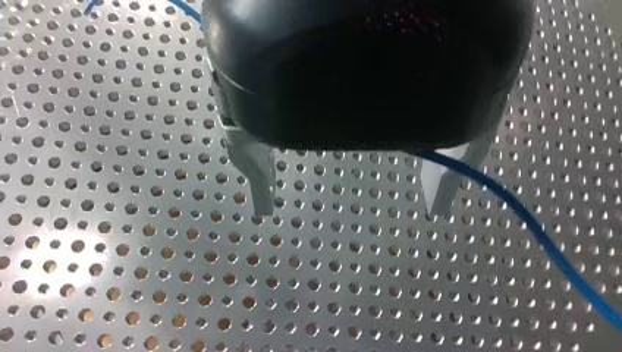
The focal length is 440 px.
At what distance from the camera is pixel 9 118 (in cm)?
31.3

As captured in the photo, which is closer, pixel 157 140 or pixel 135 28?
pixel 157 140

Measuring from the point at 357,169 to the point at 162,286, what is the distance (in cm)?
15.9

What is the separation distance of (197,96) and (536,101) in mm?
280

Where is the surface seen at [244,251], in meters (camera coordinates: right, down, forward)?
(-0.049, 0.042, 0.302)

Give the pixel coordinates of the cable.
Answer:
[528, 220]

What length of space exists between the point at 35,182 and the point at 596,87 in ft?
1.491

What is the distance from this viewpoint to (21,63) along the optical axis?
1.078 ft

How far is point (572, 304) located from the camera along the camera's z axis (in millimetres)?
320

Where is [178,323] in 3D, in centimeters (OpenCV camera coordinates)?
(-8.7, 8.5, 28.4)

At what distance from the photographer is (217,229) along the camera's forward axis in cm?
30.5

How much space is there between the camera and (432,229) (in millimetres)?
326

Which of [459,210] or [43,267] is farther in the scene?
[459,210]

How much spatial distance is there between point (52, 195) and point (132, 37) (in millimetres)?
138

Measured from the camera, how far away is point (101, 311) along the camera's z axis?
0.278 m

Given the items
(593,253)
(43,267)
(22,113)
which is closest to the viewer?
(43,267)

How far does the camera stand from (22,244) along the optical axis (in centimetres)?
28.6

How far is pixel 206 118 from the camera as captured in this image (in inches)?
13.10
